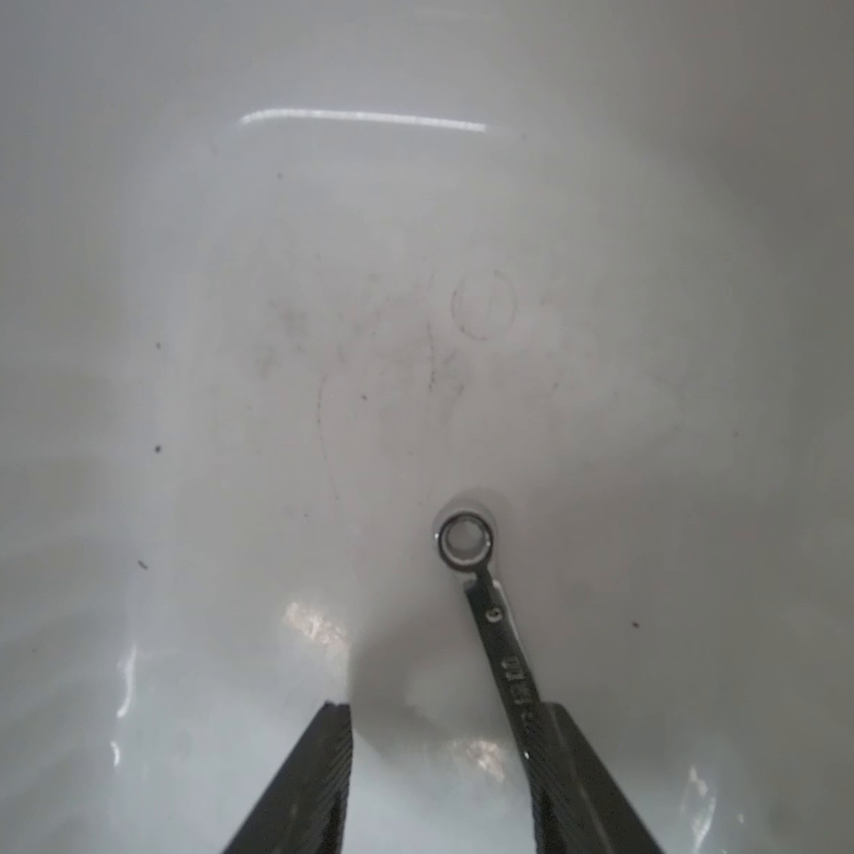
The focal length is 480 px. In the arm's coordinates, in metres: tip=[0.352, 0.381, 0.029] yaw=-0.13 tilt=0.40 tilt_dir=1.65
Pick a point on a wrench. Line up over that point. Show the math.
Wrench: at (497, 628)
Spot straight below the gripper: (451, 690)
Error right in the image ≈ 0.009 m
Error up in the image ≈ 0.013 m
Image right, in the arm's axes = (cos(yaw), sin(yaw)) = (cos(-0.13), sin(-0.13)) = (0.992, -0.130)
Image up, in the arm's axes = (-sin(yaw), cos(yaw)) = (0.130, 0.992)
Move = error right * image right + error up * image up = 0.009 * (0.992, -0.130) + 0.013 * (0.130, 0.992) = (0.011, 0.012) m
Target = tip + move = (0.352, 0.381) + (0.011, 0.012) = (0.363, 0.393) m
Length of the move = sqrt(0.011^2 + 0.012^2) = 0.016 m
Lined up before the move (within 0.02 m)? 0.016 < 0.02, so yes
